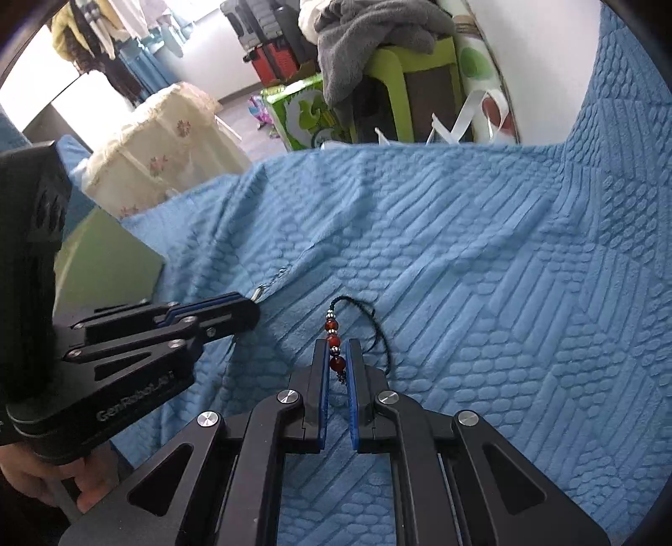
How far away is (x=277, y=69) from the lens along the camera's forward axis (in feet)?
3.552

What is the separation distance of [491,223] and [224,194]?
0.888 feet

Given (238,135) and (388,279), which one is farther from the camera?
(238,135)

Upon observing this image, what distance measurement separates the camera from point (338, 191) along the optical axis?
220mm

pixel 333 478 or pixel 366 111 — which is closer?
pixel 333 478

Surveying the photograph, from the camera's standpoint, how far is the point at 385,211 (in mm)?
198

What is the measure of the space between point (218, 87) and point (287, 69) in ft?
3.690

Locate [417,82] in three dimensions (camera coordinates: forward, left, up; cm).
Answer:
(40.5, -17.6, 41.4)

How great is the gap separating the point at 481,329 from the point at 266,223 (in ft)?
0.632

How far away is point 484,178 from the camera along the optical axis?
18.8 centimetres

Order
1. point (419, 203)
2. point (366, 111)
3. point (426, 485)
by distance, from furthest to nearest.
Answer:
point (366, 111), point (419, 203), point (426, 485)

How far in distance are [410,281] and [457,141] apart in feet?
1.190

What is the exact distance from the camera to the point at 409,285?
0.546 feet

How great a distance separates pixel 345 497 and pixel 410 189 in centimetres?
23.2

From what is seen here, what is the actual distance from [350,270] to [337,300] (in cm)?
2.4

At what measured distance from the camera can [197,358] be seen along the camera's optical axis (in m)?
0.092

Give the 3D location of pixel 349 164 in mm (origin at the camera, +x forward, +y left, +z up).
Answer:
(233, -15, 111)

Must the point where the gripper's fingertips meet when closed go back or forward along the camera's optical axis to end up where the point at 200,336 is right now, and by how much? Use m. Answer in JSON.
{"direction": "back", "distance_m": 0.024}

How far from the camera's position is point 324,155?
0.248 m

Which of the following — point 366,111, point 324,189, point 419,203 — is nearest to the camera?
point 419,203

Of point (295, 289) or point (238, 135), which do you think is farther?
point (238, 135)

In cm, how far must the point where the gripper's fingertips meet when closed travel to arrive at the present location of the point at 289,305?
6.4

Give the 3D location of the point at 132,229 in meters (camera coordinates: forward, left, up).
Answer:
(0.356, 0.363, 0.090)

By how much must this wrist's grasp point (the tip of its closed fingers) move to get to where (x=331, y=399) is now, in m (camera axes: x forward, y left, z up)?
(0.017, 0.002, -0.036)

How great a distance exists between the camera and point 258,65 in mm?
1056

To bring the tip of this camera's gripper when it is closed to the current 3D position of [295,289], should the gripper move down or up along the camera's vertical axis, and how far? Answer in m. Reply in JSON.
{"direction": "up", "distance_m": 0.029}

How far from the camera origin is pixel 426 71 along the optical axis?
0.389 m
